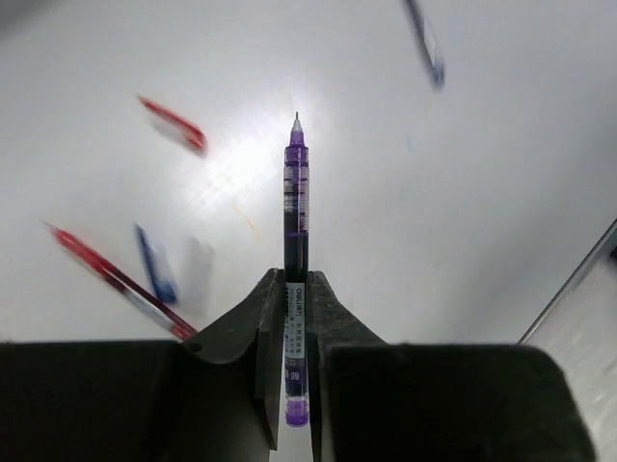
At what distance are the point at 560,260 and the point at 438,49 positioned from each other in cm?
17.1

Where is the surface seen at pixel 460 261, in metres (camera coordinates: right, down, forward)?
(0.097, 0.016, 0.245)

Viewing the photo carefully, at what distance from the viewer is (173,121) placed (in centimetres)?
24.3

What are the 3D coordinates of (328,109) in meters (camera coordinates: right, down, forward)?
(0.011, -0.086, 0.256)

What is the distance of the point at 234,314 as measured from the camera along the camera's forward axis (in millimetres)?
98

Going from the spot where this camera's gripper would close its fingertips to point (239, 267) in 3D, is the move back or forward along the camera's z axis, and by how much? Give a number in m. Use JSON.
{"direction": "forward", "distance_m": 0.081}

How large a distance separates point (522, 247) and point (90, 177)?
0.926 ft

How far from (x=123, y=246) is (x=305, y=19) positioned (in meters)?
0.20

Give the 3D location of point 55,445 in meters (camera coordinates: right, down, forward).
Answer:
(-0.020, 0.016, 0.029)

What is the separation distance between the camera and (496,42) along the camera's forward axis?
0.28 meters

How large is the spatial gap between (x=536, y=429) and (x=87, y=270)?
0.798ft

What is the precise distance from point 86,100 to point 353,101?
17.5 cm

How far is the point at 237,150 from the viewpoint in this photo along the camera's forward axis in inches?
9.62

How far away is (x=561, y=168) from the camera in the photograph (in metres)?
0.27

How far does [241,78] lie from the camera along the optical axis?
0.25 m

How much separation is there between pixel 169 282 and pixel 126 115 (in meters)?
0.11

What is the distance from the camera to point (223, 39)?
258 millimetres

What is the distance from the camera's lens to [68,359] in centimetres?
3.4

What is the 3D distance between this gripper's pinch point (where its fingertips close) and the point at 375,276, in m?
0.10

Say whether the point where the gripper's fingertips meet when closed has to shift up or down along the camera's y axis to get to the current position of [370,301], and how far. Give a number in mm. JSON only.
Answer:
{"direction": "down", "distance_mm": 24}

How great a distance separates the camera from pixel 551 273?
9.84 inches

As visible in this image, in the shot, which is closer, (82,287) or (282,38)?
(82,287)

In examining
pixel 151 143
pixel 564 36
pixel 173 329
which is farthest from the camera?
pixel 564 36

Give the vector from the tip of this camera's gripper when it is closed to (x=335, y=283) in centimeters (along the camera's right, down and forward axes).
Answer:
(2.1, 1.3, 8.5)

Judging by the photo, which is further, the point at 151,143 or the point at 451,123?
the point at 451,123

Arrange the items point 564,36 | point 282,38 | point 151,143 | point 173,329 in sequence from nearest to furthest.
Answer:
point 173,329 → point 151,143 → point 282,38 → point 564,36

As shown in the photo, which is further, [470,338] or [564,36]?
[564,36]
